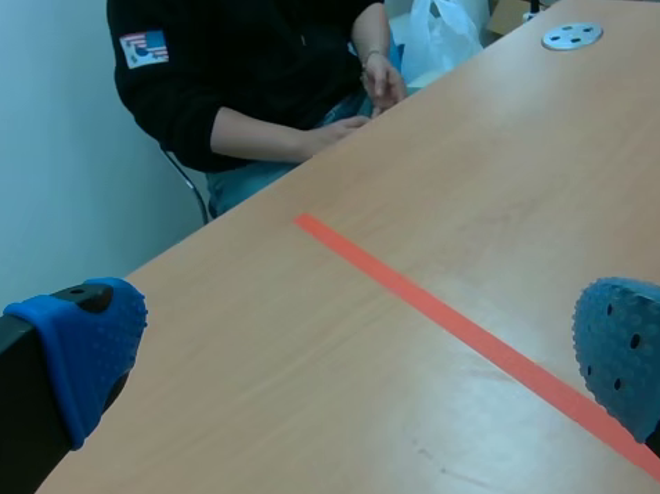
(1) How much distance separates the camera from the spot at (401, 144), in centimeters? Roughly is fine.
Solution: 68 cm.
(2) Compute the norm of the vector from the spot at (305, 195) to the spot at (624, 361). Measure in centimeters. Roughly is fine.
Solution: 57 cm.
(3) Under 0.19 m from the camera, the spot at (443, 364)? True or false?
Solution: False.
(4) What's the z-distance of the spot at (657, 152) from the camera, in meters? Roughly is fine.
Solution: 0.53 m.
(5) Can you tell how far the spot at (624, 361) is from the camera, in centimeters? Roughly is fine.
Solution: 10 cm.
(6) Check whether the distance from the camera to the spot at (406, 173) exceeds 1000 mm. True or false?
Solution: False.
